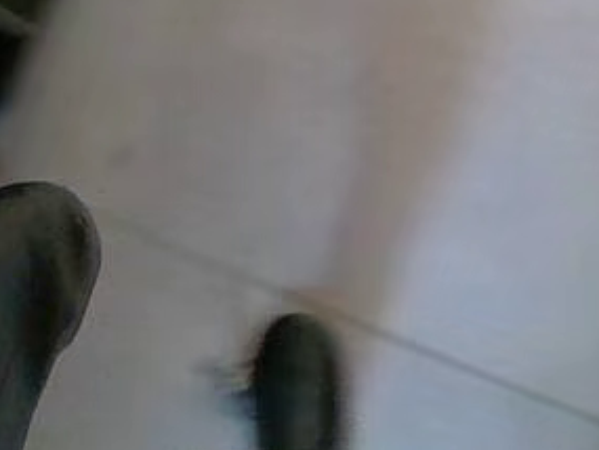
Q: how far away is pixel (406, 68) from the camera in this shot
[1] 2.358 m [2] 0.322 m [3] 0.625 m [4] 1.214 m
A: 3
Q: From where this photo was taken, how far away is pixel (22, 308)?
[1] 0.138 m [2] 0.085 m
A: 2
Q: What depth does the camera see pixel (293, 413) at?
[1] 0.147 m [2] 0.610 m [3] 0.300 m [4] 0.072 m
A: 2
Q: what is distance of pixel (320, 108) to the camera
[1] 0.634 m [2] 1.115 m [3] 0.360 m [4] 0.205 m
A: 1
Q: Could you estimate how far pixel (328, 205) is from the camera?
[1] 1.050 m [2] 0.385 m [3] 0.636 m
A: 3
